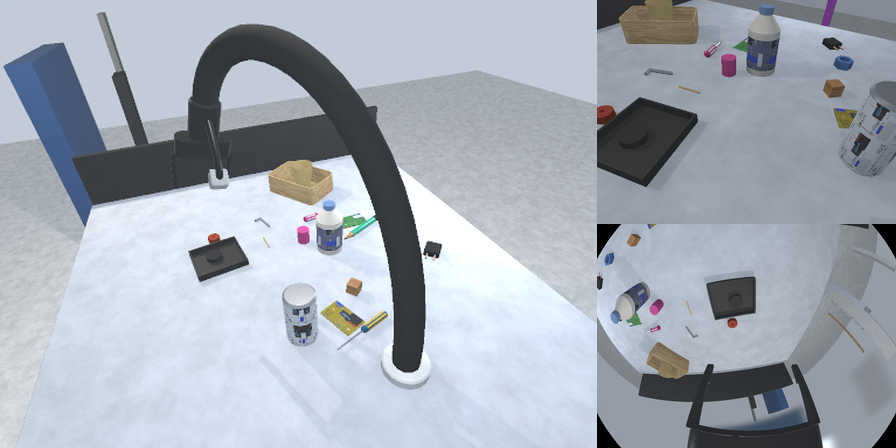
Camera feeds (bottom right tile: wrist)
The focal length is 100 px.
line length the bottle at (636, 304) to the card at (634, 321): 17 cm
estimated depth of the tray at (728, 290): 28 cm
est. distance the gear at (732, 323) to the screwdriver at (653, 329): 29 cm
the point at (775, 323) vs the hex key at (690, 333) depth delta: 7 cm
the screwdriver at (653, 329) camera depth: 27 cm
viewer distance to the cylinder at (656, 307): 21 cm
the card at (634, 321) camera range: 23 cm
